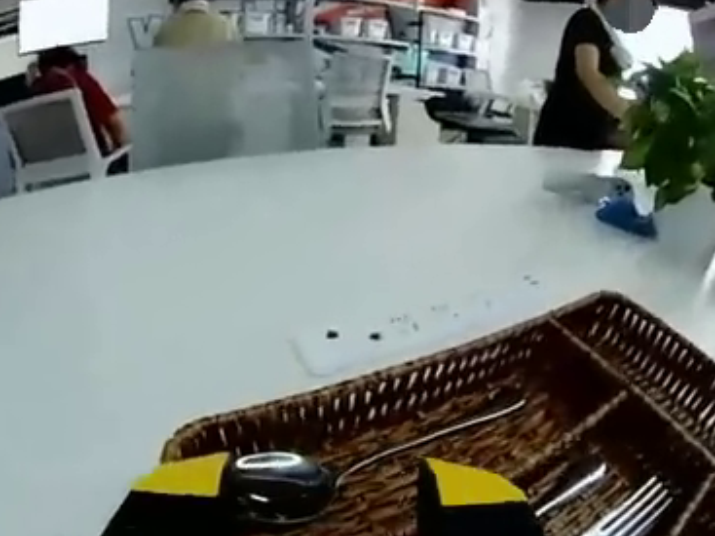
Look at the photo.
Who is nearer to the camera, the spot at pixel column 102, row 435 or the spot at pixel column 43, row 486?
the spot at pixel column 43, row 486
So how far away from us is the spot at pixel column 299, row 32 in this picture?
383.2 cm
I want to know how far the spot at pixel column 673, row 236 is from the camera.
58.1 cm
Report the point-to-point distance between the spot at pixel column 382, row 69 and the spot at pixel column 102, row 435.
257.0 cm
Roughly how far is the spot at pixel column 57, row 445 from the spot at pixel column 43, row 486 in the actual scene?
3.3 cm
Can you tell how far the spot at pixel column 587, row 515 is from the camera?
17.3 cm
